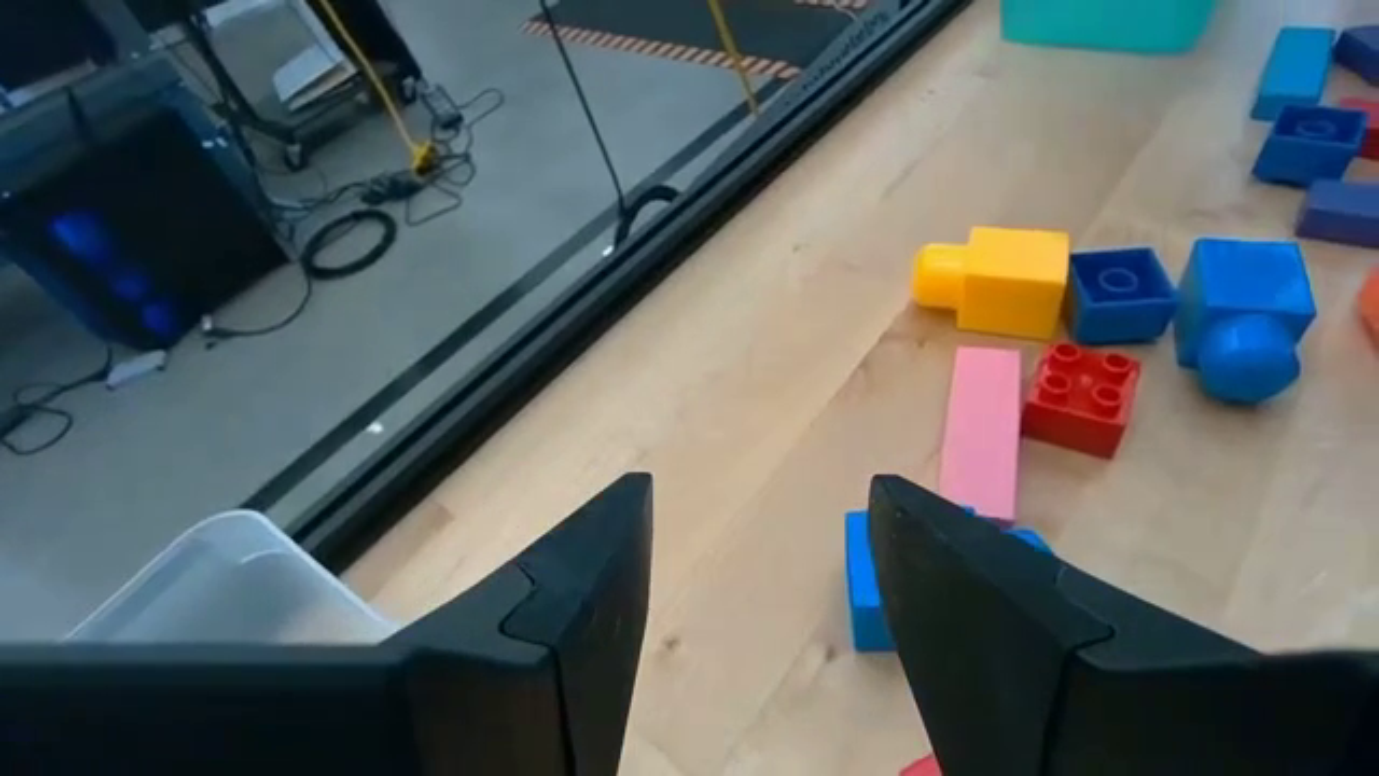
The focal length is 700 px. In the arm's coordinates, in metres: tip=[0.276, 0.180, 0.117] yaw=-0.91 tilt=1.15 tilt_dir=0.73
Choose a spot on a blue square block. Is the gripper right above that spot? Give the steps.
Blue square block: at (1123, 298)
Going straight down, the gripper lands at: (803, 771)
Offset right in the picture ≈ 0.139 m
Offset up in the picture ≈ 0.148 m
Picture right, in the arm's axes = (cos(yaw), sin(yaw)) = (cos(-0.91), sin(-0.91)) = (0.614, -0.790)
Picture up, in the arm's axes = (-sin(yaw), cos(yaw)) = (0.790, 0.614)
Move = offset right * picture right + offset up * picture up = 0.139 * (0.614, -0.790) + 0.148 * (0.790, 0.614) = (0.202, -0.019) m
Goal = tip + move = (0.276, 0.180) + (0.202, -0.019) = (0.478, 0.161) m
Distance to move = sqrt(0.202^2 + (-0.019)^2) = 0.203 m
Lined up (within 0.02 m)? 0.203 >= 0.02, so no
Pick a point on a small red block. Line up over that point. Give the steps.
Small red block: at (1080, 402)
Going straight down, the gripper lands at: (803, 771)
Offset right in the picture ≈ 0.108 m
Offset up in the picture ≈ 0.103 m
Picture right, in the arm's axes = (cos(yaw), sin(yaw)) = (cos(-0.91), sin(-0.91)) = (0.614, -0.790)
Picture up, in the arm's axes = (-sin(yaw), cos(yaw)) = (0.790, 0.614)
Move = offset right * picture right + offset up * picture up = 0.108 * (0.614, -0.790) + 0.103 * (0.790, 0.614) = (0.148, -0.022) m
Goal = tip + move = (0.276, 0.180) + (0.148, -0.022) = (0.424, 0.158) m
Distance to move = sqrt(0.148^2 + (-0.022)^2) = 0.150 m
Lined up to begin with (within 0.02 m)? 0.150 >= 0.02, so no
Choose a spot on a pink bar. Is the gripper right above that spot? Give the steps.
Pink bar: at (979, 464)
Going straight down, the gripper lands at: (803, 771)
Offset right in the picture ≈ 0.069 m
Offset up in the picture ≈ 0.084 m
Picture right, in the arm's axes = (cos(yaw), sin(yaw)) = (cos(-0.91), sin(-0.91)) = (0.614, -0.790)
Picture up, in the arm's axes = (-sin(yaw), cos(yaw)) = (0.790, 0.614)
Move = offset right * picture right + offset up * picture up = 0.069 * (0.614, -0.790) + 0.084 * (0.790, 0.614) = (0.109, -0.003) m
Goal = tip + move = (0.276, 0.180) + (0.109, -0.003) = (0.385, 0.177) m
Distance to move = sqrt(0.109^2 + (-0.003)^2) = 0.109 m
Lined up (within 0.02 m)? 0.109 >= 0.02, so no
